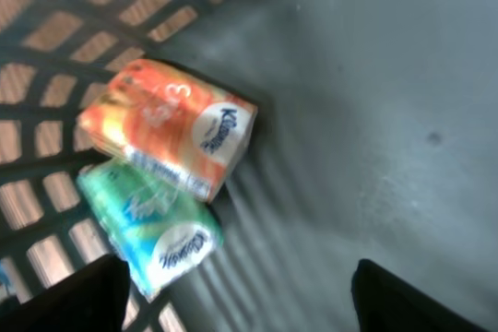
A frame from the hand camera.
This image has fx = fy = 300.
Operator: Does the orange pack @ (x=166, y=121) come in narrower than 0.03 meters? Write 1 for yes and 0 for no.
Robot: 0
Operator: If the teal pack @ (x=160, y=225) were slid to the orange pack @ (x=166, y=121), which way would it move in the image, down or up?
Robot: up
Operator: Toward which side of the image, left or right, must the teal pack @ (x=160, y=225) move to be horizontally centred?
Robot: right
